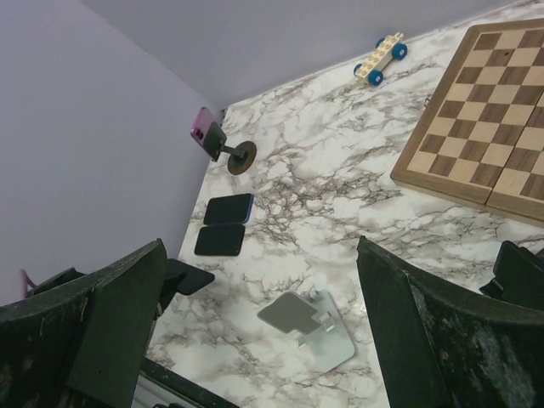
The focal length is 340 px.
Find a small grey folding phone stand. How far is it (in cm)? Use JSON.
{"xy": [312, 316], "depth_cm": 46.6}
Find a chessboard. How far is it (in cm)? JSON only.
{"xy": [473, 152], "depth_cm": 45.2}
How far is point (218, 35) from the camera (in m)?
0.76
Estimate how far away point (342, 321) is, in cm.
49.5
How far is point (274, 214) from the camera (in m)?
0.68
